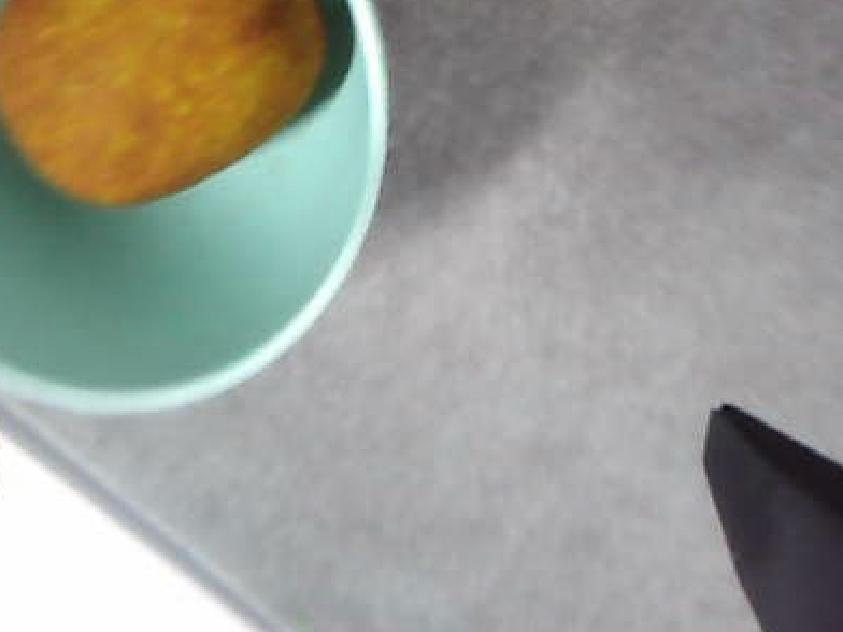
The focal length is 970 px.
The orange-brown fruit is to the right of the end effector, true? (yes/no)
no
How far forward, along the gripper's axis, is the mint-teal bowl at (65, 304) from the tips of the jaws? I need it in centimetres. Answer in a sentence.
Measured along the approach axis, the fingertips are short of the mint-teal bowl by 8.8 cm.
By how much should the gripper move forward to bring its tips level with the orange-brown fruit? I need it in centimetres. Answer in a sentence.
The along-axis distance from the fingertips to the orange-brown fruit works out to 7.8 cm.
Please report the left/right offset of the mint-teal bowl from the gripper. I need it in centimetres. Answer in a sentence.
The left/right displacement of the mint-teal bowl relative to the tool tip is 6.3 cm left.
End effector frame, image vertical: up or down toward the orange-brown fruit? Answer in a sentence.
Aiming the end effector at the orange-brown fruit requires, in the camera image, a move up.
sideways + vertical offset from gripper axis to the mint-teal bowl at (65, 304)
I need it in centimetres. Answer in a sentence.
To center the mint-teal bowl at (65, 304) on the tool axis, the gripper moves 6.3 cm left and 2.6 cm down.
